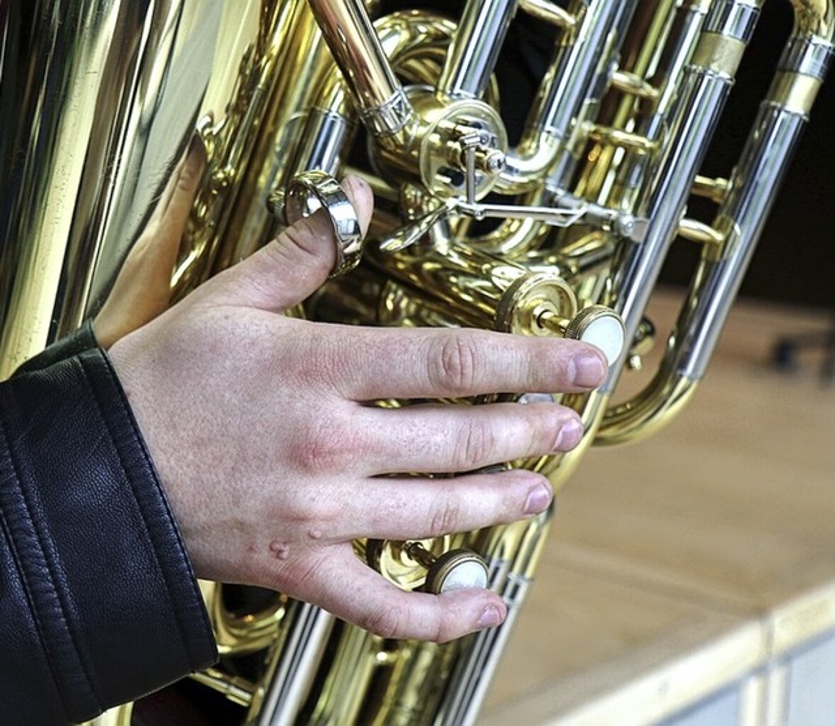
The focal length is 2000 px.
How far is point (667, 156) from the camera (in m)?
0.652
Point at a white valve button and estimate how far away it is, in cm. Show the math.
Pixel: (455, 572)
Edge pixels: (427, 579), (485, 566)
Span in pixels = √((485 - 427)² + (579 - 566)²) = 59 px
Actual span ≈ 1.7 cm
Distance = focal length × actual span / span in pixels = 2000 × 1.7 / 59 = 57.6 cm
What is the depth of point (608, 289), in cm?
65.6
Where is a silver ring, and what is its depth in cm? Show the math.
Pixel: (335, 208)
Edge pixels: (298, 174), (359, 260)
Span in pixels = √((359 - 298)² + (260 - 174)²) = 105 px
Actual span ≈ 3.0 cm
Distance = focal length × actual span / span in pixels = 2000 × 3.0 / 105 = 57.1 cm
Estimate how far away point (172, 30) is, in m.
0.588
